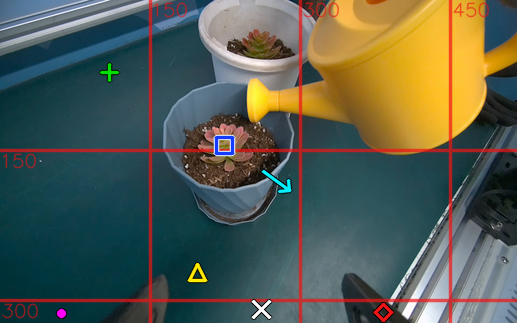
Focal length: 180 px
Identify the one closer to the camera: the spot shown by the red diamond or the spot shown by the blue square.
The spot shown by the red diamond is closer.
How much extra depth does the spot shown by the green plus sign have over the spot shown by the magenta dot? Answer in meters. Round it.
Looks like 0.17 m.
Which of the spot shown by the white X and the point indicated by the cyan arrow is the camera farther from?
Probably the point indicated by the cyan arrow.
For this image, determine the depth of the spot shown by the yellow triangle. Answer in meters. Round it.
The camera is 0.24 m from the spot shown by the yellow triangle.
